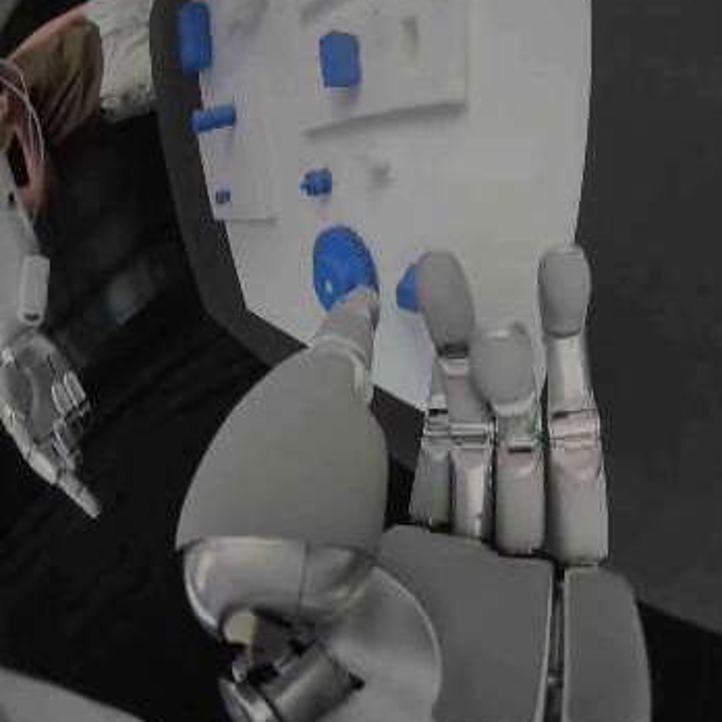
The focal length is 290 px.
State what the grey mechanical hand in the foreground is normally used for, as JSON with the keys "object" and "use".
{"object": "robot hand", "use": "grasping and manipulating objects"}

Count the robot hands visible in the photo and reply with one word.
Two

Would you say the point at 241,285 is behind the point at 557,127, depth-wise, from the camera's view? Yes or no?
Yes.

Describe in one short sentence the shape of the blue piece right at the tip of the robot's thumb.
It is round, like a disc.

